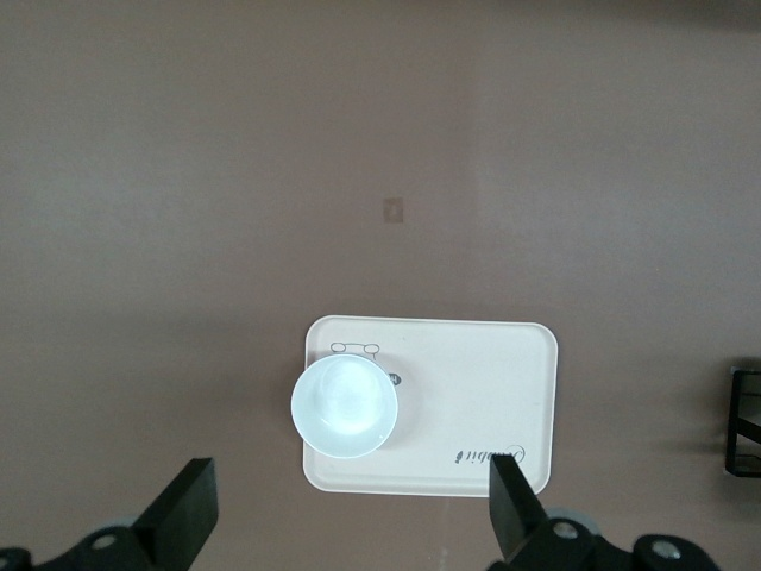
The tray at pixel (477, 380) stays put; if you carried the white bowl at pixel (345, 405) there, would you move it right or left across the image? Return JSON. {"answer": "right"}
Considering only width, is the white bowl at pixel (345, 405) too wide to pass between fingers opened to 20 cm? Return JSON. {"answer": false}
